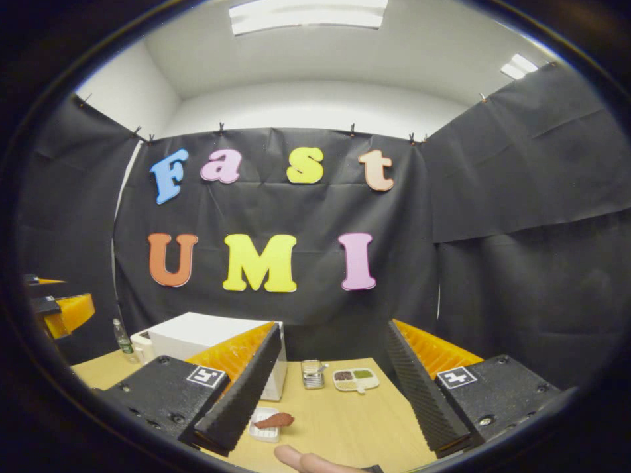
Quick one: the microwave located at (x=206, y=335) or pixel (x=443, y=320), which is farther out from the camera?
That would be pixel (x=443, y=320).

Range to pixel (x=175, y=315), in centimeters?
The camera is 79.7 centimeters from pixel (x=175, y=315).

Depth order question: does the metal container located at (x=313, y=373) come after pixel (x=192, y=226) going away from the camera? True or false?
False.

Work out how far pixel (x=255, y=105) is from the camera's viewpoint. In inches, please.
Roughly 53.3 inches.

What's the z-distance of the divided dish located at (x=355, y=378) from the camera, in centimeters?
Estimated at 59.9 centimeters.

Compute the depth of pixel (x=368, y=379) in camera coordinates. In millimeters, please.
583 millimeters, roughly.

